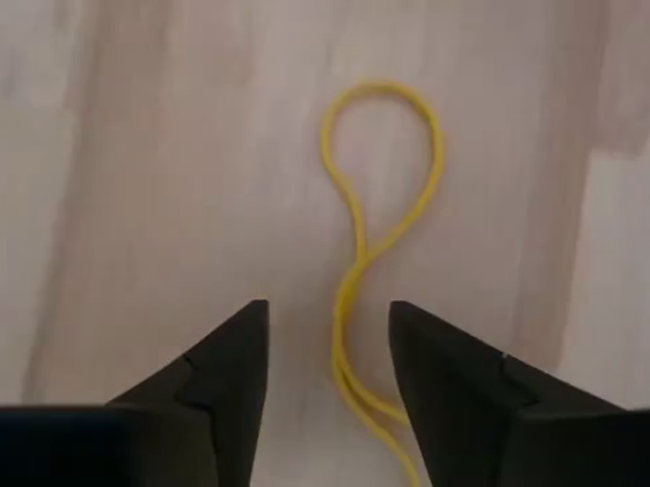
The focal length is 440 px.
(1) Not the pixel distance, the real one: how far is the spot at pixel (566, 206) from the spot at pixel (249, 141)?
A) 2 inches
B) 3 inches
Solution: B)
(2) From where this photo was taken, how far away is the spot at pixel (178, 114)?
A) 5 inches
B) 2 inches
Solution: A)
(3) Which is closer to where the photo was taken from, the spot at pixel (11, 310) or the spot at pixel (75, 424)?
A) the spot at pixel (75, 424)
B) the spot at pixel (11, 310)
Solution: A)
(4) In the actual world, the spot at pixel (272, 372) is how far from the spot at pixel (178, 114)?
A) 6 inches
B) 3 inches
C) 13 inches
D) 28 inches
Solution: B)
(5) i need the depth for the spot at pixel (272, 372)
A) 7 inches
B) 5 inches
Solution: B)
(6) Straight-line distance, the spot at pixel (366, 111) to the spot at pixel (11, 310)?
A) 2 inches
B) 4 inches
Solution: B)
